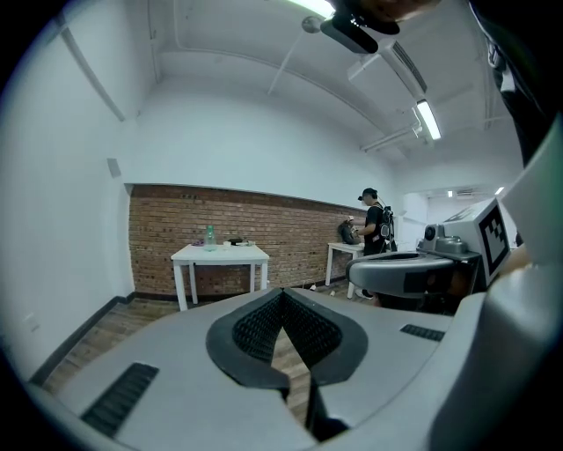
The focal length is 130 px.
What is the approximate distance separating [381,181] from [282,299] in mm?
3859

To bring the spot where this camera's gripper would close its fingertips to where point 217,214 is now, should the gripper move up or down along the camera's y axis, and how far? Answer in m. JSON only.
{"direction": "up", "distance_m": 0.176}

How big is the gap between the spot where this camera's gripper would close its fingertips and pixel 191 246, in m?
1.533

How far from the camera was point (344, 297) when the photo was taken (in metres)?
1.735

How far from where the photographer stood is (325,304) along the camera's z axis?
0.253 feet

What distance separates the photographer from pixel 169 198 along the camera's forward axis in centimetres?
128.9

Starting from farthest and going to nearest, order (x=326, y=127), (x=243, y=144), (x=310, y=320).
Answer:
(x=326, y=127) → (x=243, y=144) → (x=310, y=320)

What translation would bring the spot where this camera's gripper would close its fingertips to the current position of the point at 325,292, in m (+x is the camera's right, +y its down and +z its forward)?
(0.698, 1.017, 1.817)

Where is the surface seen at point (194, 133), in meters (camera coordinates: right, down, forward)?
(-1.018, -1.086, 1.243)

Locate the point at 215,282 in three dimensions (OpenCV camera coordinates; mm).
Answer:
(-812, 728, 1510)

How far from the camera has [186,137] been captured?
3.971 feet

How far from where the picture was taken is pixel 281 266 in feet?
6.128

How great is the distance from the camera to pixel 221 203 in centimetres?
154.1

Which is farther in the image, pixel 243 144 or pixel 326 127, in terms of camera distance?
pixel 326 127

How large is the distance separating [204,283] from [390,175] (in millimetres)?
4844

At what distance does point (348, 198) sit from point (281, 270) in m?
1.723

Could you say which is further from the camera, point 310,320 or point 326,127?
point 326,127

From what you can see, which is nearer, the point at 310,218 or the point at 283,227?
the point at 283,227

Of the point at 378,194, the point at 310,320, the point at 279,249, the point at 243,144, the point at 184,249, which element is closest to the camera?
the point at 310,320

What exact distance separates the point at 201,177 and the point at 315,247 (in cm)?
187.0

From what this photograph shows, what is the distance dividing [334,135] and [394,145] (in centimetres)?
189.9

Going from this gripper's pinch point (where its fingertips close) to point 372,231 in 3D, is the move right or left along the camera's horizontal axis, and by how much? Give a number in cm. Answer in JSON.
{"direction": "right", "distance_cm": 117.9}

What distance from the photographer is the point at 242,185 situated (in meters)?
1.504

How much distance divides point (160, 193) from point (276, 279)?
188.9 centimetres

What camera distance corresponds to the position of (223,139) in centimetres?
138.6

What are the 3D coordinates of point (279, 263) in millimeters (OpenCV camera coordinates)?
(-17, 559, 1853)

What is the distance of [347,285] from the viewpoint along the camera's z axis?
82.82 inches
